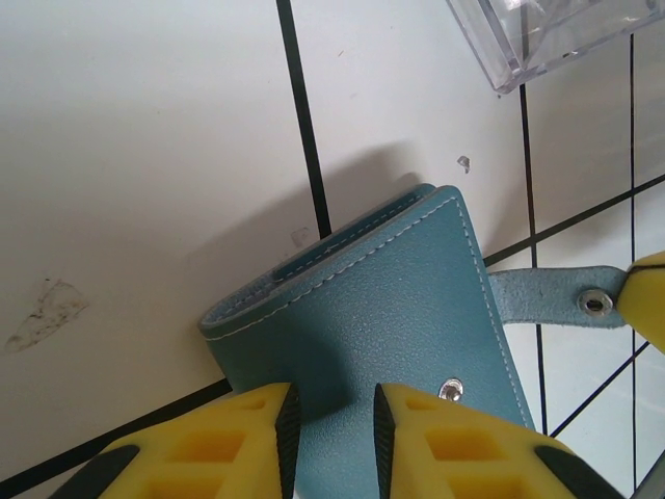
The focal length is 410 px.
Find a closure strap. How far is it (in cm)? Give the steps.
Position in the image: (546, 294)
Edge pixels: (557, 268), (557, 324)
Span in the image = 324 - 268 = 56 px
Actual span: about 1.9 cm
Depth = focal length * actual span / span in the image = 410 * 1.9 / 56 = 13.9 cm
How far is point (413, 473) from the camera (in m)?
0.057
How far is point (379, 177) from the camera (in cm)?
12.1
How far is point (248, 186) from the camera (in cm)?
9.8
